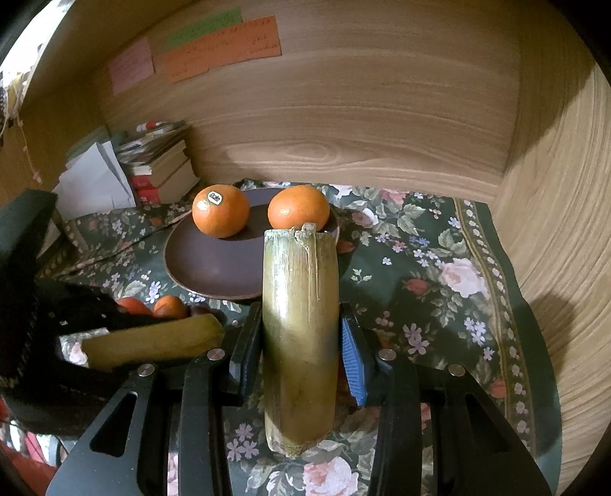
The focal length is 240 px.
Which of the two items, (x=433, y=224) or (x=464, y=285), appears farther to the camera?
(x=433, y=224)

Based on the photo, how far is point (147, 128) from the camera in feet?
1.072

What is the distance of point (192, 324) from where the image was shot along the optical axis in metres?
0.149

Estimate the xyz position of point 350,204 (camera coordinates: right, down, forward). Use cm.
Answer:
(6.7, -6.5, 30.3)

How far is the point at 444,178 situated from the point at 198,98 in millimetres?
395

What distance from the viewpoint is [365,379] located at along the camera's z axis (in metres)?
0.068

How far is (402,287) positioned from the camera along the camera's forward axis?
19.8cm

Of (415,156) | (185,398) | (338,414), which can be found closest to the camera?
(185,398)

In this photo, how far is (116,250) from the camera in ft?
0.926

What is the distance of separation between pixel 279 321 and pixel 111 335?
0.382ft

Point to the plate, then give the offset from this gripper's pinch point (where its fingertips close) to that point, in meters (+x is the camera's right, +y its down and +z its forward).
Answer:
(214, 267), offset (-0.089, -0.022, 0.104)

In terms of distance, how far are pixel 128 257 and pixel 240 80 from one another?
0.981ft

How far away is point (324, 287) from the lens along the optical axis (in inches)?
3.94

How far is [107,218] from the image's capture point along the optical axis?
29.9 cm

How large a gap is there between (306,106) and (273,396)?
317 millimetres

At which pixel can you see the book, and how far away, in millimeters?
(160, 160), 310 millimeters

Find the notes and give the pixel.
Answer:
[222,46]

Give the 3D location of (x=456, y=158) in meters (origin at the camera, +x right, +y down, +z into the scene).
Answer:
(0.212, -0.128, 0.249)

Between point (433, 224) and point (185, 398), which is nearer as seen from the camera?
point (185, 398)

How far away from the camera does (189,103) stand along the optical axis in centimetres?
30.2
